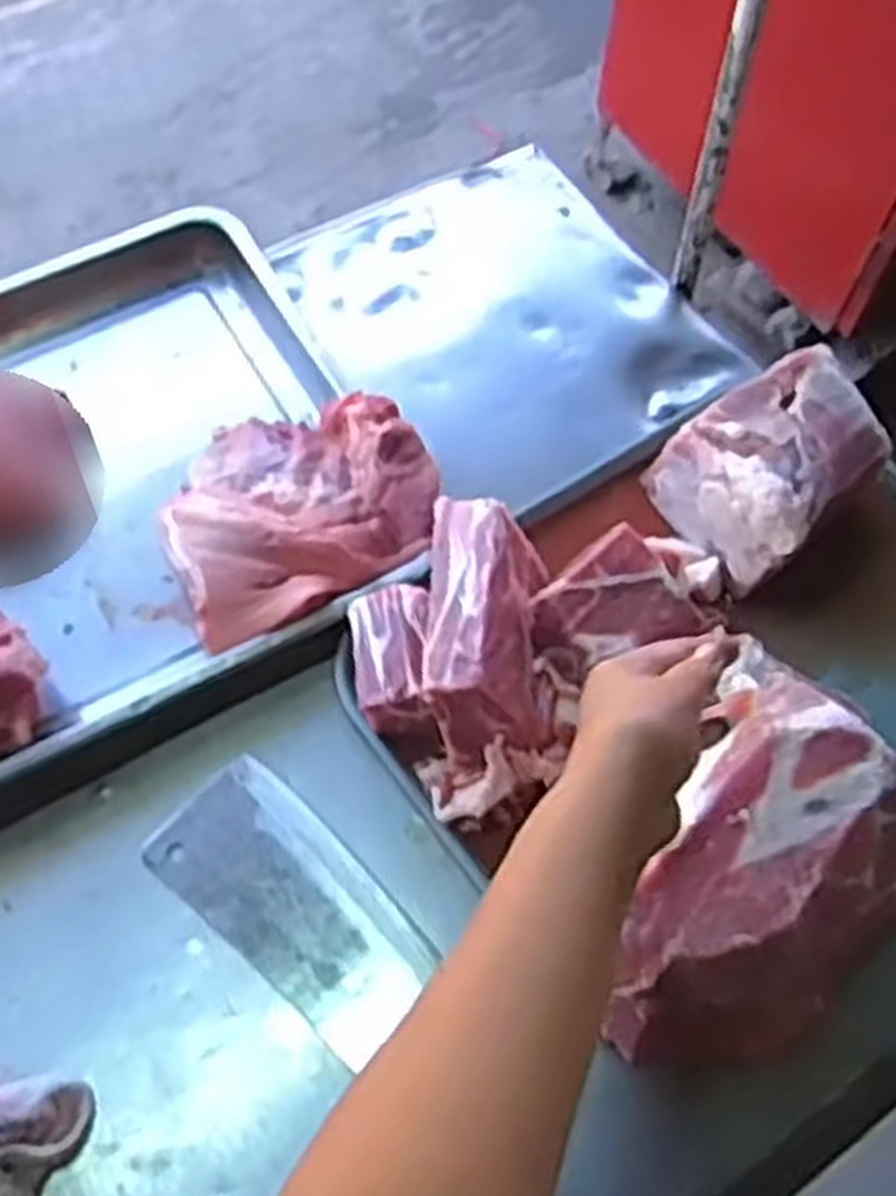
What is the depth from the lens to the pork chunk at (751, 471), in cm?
83.2
